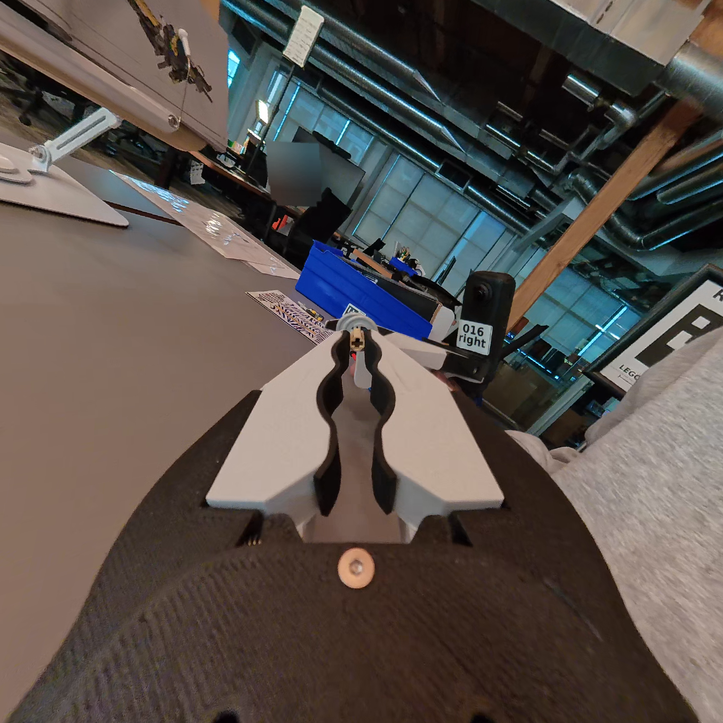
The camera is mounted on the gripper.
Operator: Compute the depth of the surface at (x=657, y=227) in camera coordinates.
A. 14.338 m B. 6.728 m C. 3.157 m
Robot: C
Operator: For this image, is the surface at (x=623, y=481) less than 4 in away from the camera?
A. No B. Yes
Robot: A
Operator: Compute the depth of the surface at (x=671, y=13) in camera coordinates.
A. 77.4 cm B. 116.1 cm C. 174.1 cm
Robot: C
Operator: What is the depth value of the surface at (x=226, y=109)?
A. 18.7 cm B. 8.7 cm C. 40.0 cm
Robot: C
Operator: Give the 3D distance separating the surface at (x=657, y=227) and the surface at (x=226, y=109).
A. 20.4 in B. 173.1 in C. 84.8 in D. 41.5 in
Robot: B
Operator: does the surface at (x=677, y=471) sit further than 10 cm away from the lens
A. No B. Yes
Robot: B
